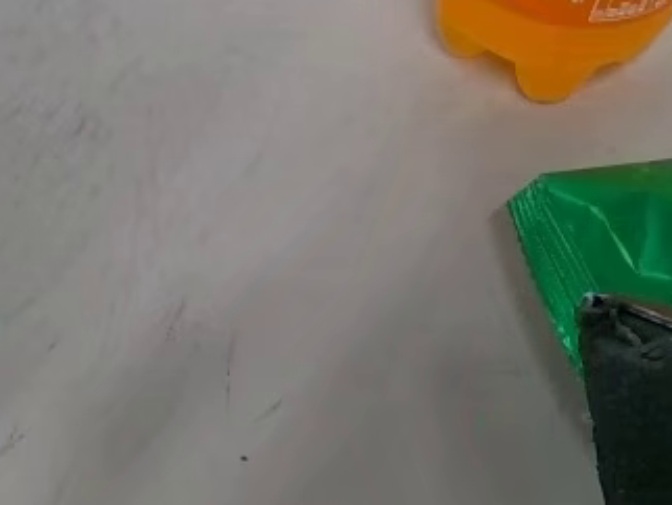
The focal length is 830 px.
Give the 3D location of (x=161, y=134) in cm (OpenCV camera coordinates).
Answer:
(-4.4, -3.0, 20.3)

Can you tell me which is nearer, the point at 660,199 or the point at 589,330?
the point at 589,330

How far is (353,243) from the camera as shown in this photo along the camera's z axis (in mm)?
189

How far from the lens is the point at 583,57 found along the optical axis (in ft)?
0.665

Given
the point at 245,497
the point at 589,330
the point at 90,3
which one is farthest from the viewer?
the point at 90,3

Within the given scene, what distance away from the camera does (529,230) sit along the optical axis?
7.36 inches

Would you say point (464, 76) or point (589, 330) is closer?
point (589, 330)

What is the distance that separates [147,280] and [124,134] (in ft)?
0.139

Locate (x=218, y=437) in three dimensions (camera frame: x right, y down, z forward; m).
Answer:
(-0.024, 0.038, 0.167)

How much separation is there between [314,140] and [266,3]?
0.048 metres

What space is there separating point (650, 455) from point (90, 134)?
0.510ft

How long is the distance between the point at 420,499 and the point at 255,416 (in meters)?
0.036

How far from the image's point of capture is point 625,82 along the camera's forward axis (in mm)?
213

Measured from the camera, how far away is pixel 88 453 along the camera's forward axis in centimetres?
16.4

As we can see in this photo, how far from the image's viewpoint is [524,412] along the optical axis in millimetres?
169

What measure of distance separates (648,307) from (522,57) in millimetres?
124

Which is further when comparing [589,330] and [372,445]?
[372,445]

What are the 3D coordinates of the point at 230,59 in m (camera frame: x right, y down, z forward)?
(-0.028, -0.051, 0.214)

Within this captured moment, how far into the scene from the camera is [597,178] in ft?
0.600

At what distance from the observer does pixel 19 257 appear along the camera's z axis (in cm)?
18.5

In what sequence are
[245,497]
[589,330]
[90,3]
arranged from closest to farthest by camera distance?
[589,330] < [245,497] < [90,3]

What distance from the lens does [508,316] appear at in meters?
0.180

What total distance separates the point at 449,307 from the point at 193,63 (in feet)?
0.305
